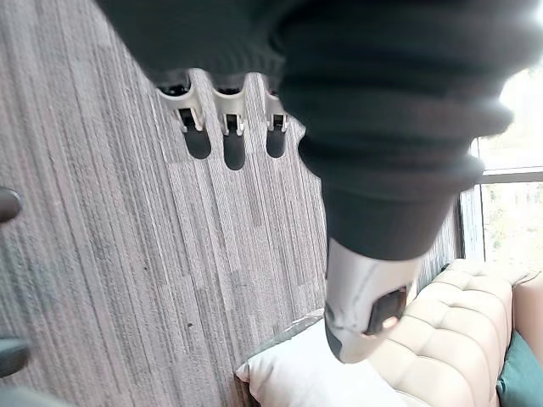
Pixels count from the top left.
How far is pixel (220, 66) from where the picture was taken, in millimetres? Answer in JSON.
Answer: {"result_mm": 74}
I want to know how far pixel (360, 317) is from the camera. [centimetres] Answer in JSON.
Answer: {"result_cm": 8.5}
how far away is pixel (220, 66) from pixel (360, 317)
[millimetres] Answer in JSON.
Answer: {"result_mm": 89}
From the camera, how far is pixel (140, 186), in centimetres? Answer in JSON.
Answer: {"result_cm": 55.1}
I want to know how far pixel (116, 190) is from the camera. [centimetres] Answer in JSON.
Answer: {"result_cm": 52.3}
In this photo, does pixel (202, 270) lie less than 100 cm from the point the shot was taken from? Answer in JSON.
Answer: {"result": true}
